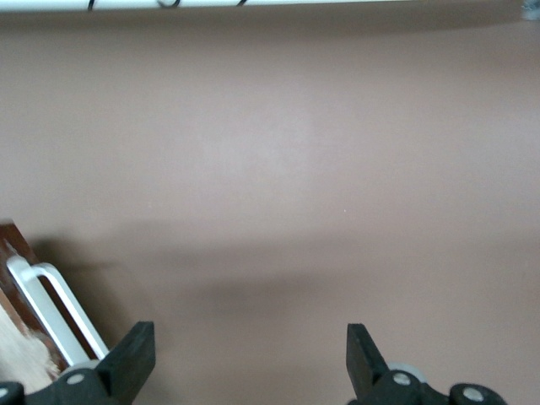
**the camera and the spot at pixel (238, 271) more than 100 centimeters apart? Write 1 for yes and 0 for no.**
0

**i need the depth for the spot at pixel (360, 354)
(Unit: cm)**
12.5 centimeters

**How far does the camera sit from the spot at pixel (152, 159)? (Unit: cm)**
54.0 centimeters

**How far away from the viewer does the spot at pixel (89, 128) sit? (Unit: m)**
0.530 meters

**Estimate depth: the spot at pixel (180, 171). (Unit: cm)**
54.4 centimeters

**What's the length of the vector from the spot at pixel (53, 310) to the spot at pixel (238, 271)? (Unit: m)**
0.269 meters

